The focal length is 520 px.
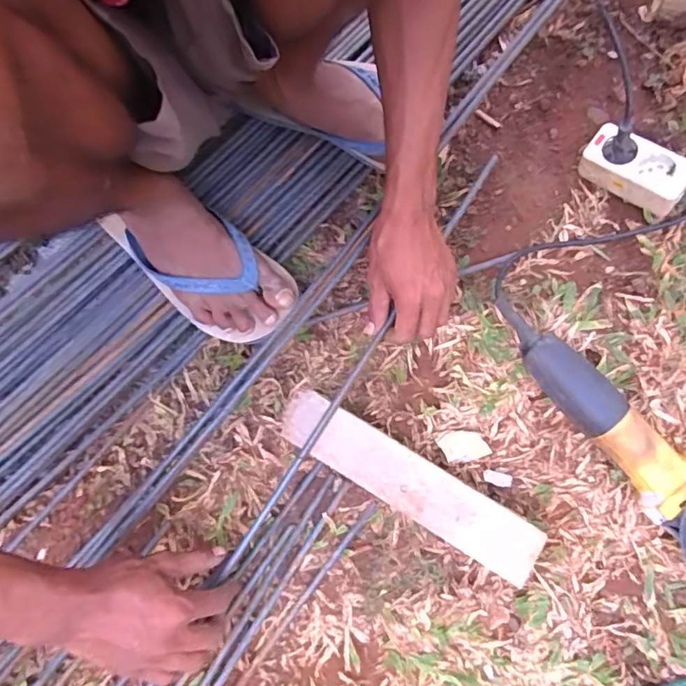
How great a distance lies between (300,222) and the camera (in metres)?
0.623

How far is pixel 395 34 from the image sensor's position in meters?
0.422

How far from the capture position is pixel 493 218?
0.598 metres

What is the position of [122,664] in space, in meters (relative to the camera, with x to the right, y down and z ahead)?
(-0.171, 0.253, 0.442)

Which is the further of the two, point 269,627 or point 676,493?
point 269,627

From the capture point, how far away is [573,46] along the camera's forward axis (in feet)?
1.998

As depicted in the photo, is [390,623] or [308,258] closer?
[390,623]

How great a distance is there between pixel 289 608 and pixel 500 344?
1.130ft

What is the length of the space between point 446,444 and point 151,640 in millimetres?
306

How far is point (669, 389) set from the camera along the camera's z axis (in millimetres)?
530

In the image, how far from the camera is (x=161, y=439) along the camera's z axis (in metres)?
0.594

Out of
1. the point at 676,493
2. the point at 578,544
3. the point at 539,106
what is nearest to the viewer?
the point at 676,493

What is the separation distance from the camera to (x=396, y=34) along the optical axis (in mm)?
422

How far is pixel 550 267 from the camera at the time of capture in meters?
0.560

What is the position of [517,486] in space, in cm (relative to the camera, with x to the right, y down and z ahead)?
(18.8, 15.2, 54.0)

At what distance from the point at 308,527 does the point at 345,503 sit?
1.79 inches

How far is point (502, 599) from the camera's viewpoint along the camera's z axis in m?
0.518

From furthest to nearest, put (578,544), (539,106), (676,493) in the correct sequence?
(539,106) > (578,544) > (676,493)

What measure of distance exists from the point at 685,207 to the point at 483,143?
0.796ft

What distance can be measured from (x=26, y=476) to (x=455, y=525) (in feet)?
1.545

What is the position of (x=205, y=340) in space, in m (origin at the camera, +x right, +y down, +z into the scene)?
(-0.152, -0.003, 0.617)

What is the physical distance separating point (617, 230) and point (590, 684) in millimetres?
477
